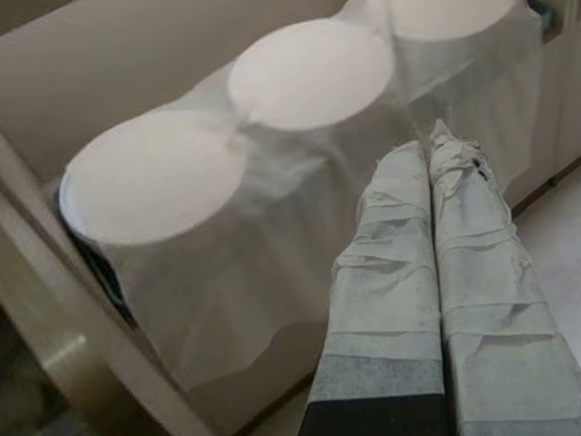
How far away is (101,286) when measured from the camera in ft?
2.653

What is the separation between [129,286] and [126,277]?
0.040ft

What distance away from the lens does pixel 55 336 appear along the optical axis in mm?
213

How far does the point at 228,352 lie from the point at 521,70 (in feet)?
2.127

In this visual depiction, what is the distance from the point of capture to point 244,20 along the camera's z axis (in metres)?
1.061

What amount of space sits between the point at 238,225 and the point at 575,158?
2.853ft

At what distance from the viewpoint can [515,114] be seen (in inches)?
40.18

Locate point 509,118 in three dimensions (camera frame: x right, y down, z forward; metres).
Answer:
(0.385, -0.173, 1.021)

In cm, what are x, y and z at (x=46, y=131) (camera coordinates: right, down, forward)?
(-36.6, -13.4, 98.9)

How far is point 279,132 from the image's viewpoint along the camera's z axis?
2.874ft

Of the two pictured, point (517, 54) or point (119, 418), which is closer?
point (119, 418)

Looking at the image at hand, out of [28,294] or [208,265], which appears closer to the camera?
[28,294]

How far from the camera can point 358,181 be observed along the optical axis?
0.876 m

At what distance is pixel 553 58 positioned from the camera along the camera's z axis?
3.311 feet

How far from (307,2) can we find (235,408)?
723 mm

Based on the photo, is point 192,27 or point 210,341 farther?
point 192,27

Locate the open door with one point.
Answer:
[7, 255]

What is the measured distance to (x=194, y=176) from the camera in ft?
2.809
